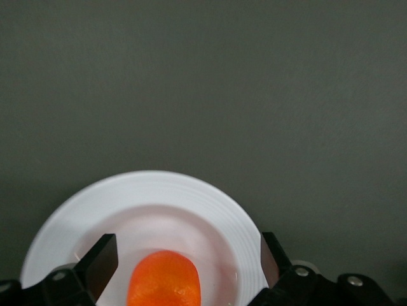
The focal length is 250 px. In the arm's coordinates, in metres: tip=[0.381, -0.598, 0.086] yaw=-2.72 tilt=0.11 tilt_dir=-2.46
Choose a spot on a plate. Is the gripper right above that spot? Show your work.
Plate: at (159, 185)
Going straight down, the gripper lands at: (186, 217)
Offset right in the picture ≈ -0.024 m
Offset up in the picture ≈ 0.033 m
Picture right, in the arm's axes = (cos(yaw), sin(yaw)) = (cos(-2.72), sin(-2.72)) = (-0.912, -0.409)
Picture up, in the arm's axes = (-sin(yaw), cos(yaw)) = (0.409, -0.912)
Move = offset right · picture right + offset up · picture up = -0.024 · (-0.912, -0.409) + 0.033 · (0.409, -0.912) = (0.035, -0.020) m
New position = tip + move = (0.381, -0.598) + (0.035, -0.020) = (0.416, -0.618) m
Length of the move = √(0.035² + (-0.020)²) = 0.040 m
Lined up (within 0.02 m)? 0.040 ≥ 0.02, so no
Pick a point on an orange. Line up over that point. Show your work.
Orange: at (165, 283)
Going straight down, the gripper lands at: (186, 217)
Offset right in the picture ≈ -0.020 m
Offset up in the picture ≈ -0.042 m
Picture right, in the arm's axes = (cos(yaw), sin(yaw)) = (cos(-2.72), sin(-2.72)) = (-0.912, -0.409)
Picture up, in the arm's axes = (-sin(yaw), cos(yaw)) = (0.409, -0.912)
Move = offset right · picture right + offset up · picture up = -0.020 · (-0.912, -0.409) + (-0.042) · (0.409, -0.912) = (0.001, 0.046) m
New position = tip + move = (0.381, -0.598) + (0.001, 0.046) = (0.382, -0.552) m
Length of the move = √(0.001² + 0.046²) = 0.046 m
Lined up to begin with (within 0.02 m)? 0.046 ≥ 0.02, so no
